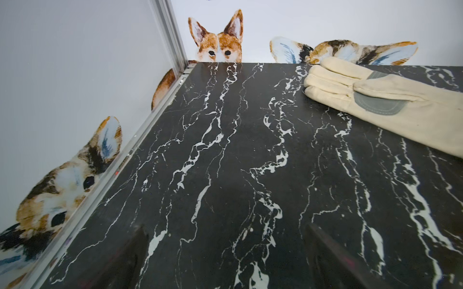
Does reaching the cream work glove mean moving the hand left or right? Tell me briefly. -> Going by the photo, right.
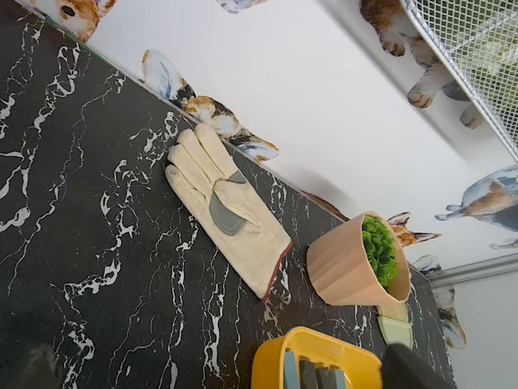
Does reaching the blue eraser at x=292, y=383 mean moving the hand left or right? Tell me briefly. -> Going by the photo, right.
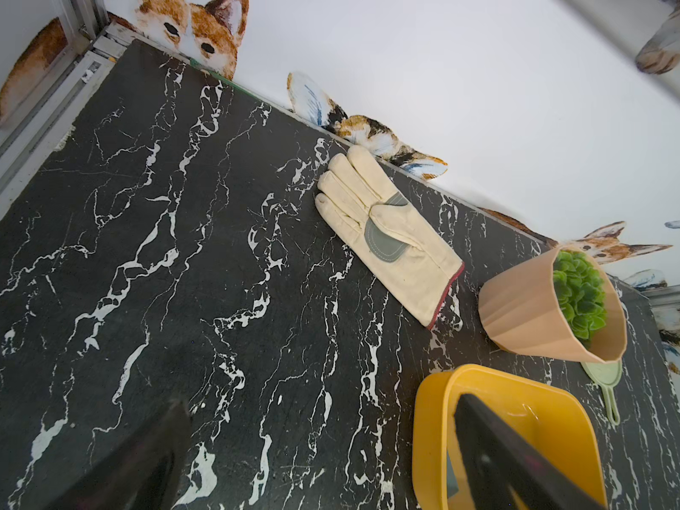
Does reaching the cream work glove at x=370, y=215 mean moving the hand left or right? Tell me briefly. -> Going by the photo, right.
